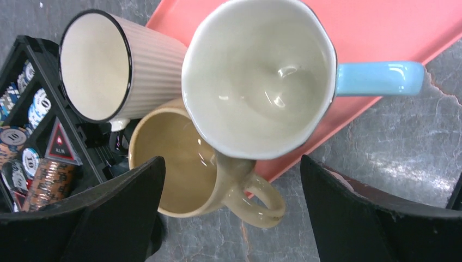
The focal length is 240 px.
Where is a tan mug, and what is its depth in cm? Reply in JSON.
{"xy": [191, 159], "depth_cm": 24.6}
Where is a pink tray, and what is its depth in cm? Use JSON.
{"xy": [395, 29], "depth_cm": 18.0}
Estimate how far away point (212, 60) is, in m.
0.138
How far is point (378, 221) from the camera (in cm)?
7.0
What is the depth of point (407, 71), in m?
0.100
